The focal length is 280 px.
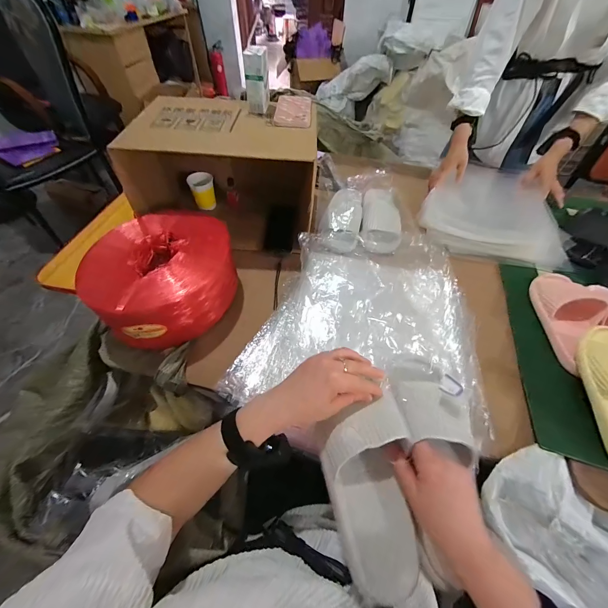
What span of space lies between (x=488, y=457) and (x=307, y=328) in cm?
35.7

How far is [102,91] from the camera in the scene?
6.500 feet

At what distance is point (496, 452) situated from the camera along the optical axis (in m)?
0.45

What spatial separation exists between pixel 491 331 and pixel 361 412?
0.40 metres

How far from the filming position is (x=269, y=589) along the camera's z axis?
0.26 metres

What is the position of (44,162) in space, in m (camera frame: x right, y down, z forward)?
(-1.339, -0.731, 1.453)

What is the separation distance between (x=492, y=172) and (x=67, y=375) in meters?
1.42

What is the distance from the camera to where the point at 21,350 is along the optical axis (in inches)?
49.27

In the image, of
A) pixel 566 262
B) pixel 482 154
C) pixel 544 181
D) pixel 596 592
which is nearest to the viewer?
pixel 596 592

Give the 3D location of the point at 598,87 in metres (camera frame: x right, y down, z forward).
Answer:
(0.830, -0.610, 0.794)

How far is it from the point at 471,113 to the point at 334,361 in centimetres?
91.4

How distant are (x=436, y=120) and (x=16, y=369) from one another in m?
2.90

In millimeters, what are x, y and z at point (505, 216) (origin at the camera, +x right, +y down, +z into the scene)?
(542, -234, 759)

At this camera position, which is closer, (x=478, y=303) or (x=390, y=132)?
(x=478, y=303)

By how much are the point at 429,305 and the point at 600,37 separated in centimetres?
88.9

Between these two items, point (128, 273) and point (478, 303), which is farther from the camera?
point (478, 303)

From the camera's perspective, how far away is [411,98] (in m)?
2.10

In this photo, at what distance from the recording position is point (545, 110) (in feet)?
2.87

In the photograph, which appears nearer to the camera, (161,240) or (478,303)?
(161,240)

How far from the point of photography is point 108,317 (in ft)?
1.58

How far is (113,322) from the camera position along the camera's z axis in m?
0.48

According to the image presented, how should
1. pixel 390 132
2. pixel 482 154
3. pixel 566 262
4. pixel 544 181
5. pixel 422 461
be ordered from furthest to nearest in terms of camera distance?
pixel 390 132
pixel 482 154
pixel 544 181
pixel 566 262
pixel 422 461

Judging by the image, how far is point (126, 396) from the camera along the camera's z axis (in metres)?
0.61
